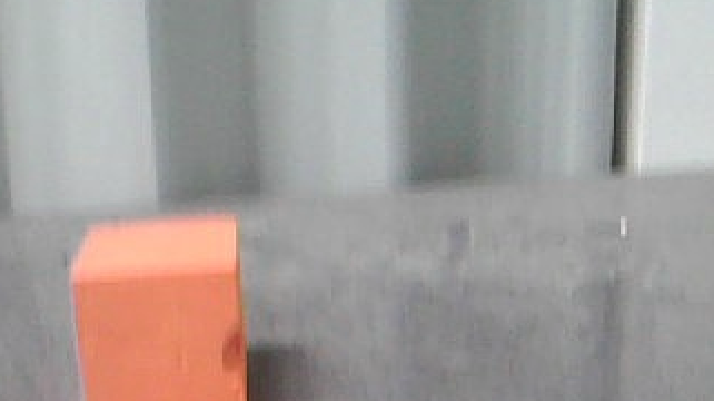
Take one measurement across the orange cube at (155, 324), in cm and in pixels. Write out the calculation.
Physical size ≈ 6.1 cm
Opposite edges: (77, 331), (244, 318)
Size in pixels = sqrt((244 - 77)^2 + (331 - 318)^2) = 168 px
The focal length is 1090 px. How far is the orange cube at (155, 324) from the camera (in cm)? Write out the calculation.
Depth = focal length * physical size / size in pixels = 1090 * 6.1 / 168 = 39.6 cm
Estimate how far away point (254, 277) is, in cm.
58.6
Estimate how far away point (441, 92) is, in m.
0.721
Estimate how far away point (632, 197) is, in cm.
67.6
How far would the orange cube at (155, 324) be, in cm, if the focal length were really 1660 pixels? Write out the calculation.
Depth = focal length * physical size / size in pixels = 1660 * 6.1 / 168 = 60.3 cm
